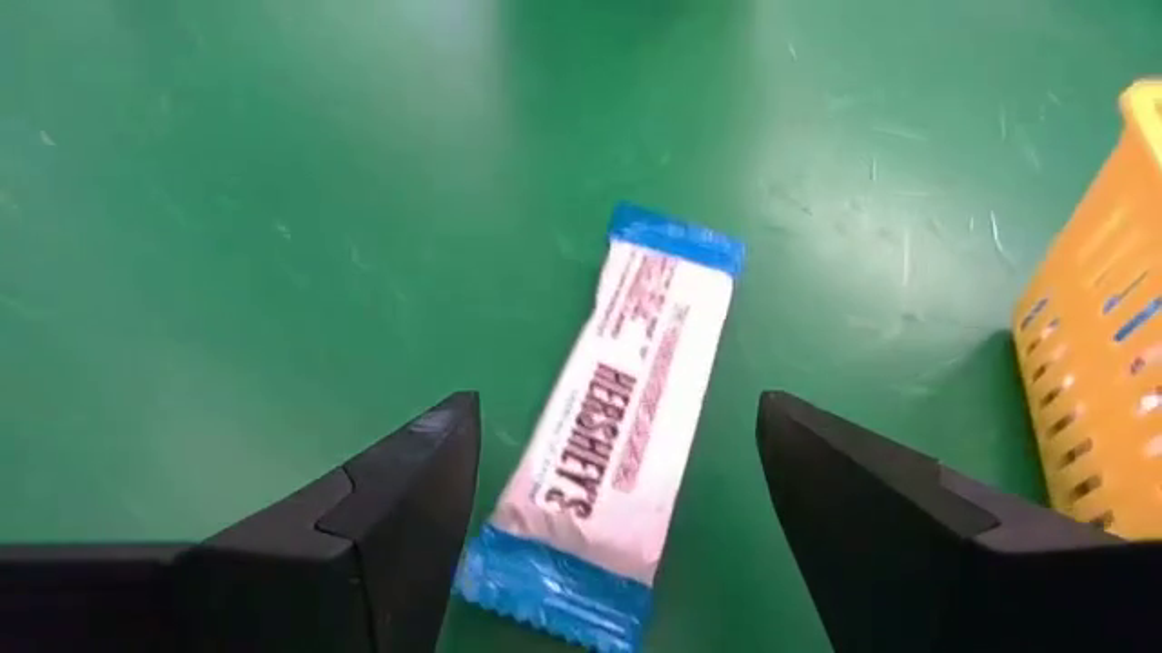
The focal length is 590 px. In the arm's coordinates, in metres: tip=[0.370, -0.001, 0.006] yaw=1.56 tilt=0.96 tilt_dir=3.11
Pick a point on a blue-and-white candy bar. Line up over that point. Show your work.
Blue-and-white candy bar: pixel (609, 427)
Where the gripper would land: (630, 448)
Error right in the image ≈ -0.004 m
Error up in the image ≈ 0.005 m
Image right, in the arm's axes = (cos(yaw), sin(yaw)) = (cos(1.56), sin(1.56)) = (0.011, 1.000)
Image up, in the arm's axes = (-sin(yaw), cos(yaw)) = (-1.000, 0.011)
Move = error right × image right + error up × image up = -0.004 × (0.011, 1.000) + 0.005 × (-1.000, 0.011) = (-0.005, -0.004) m
Goal = tip + move = (0.370, -0.001) + (-0.005, -0.004) = (0.365, -0.005) m
Length of the move = √((-0.005)² + (-0.004)²) = 0.006 m
Lined up before moving (within 0.02 m)? 0.006 < 0.02, so yes
